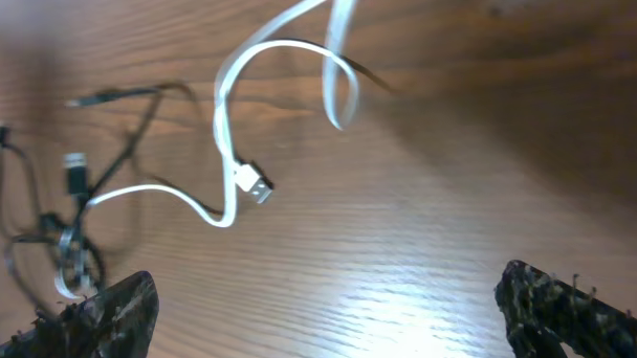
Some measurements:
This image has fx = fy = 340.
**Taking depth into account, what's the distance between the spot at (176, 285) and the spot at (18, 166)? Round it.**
approx. 28 centimeters

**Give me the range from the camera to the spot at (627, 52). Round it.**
approx. 14 centimeters

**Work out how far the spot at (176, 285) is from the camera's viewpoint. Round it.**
approx. 26 centimeters

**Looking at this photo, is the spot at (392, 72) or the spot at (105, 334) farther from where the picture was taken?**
the spot at (392, 72)

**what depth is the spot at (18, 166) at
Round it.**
approx. 38 centimeters

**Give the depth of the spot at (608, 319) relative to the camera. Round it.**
approx. 6 centimeters

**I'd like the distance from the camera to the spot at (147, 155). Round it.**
approx. 28 centimeters

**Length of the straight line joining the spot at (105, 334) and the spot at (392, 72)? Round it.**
approx. 17 centimeters

